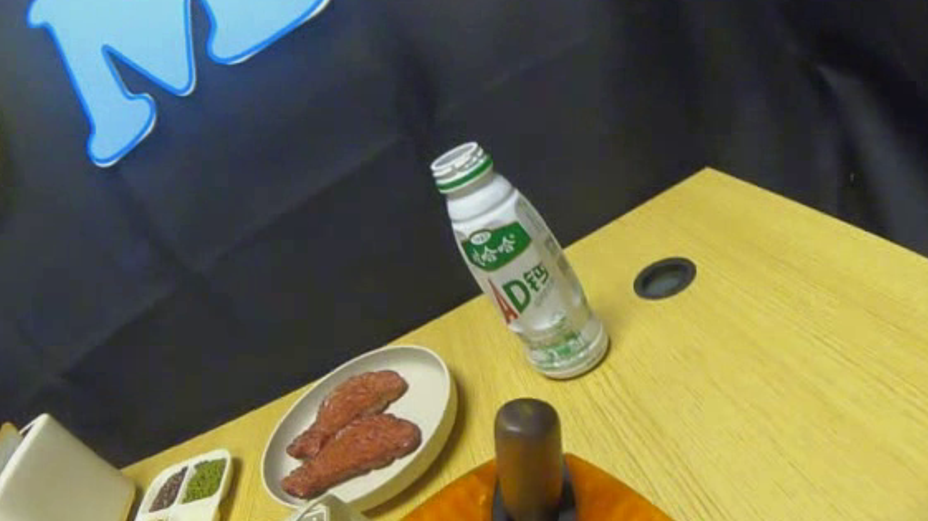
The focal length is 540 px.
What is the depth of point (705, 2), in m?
0.567
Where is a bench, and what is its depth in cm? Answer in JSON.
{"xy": [867, 442], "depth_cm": 21.8}
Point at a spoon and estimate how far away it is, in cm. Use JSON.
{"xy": [530, 457], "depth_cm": 10.1}
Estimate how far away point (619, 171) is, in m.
0.618
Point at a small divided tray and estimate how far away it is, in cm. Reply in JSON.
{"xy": [184, 501], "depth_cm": 41.0}
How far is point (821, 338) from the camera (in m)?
0.302
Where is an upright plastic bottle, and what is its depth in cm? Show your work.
Location: (530, 268)
Edges: (478, 287), (554, 237)
Apparent size = √((554 − 478)² + (287 − 237)²) = 91 px
Actual size ≈ 6.2 cm
Depth = focal length × actual size ÷ apparent size = 540 × 6.2 ÷ 91 = 36.8 cm
